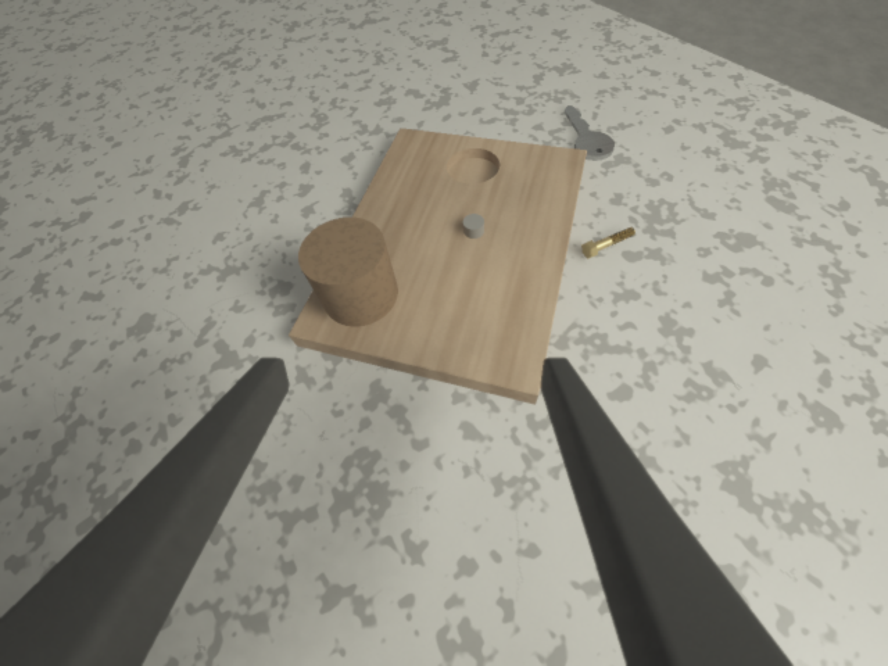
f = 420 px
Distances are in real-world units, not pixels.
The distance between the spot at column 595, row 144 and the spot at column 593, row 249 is 83 mm.
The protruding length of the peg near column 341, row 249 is 31 mm.
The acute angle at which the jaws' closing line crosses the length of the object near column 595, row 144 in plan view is 86°.
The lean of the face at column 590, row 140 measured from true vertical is 90°.
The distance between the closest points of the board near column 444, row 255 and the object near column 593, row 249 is 7 mm.
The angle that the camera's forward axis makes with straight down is 30°.
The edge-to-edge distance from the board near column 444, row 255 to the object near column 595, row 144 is 6 mm.
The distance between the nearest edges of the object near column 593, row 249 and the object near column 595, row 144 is 57 mm.
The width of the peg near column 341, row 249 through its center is 35 mm.
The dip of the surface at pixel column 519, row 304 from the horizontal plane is 0°.
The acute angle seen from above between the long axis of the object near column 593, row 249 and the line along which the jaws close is 25°.
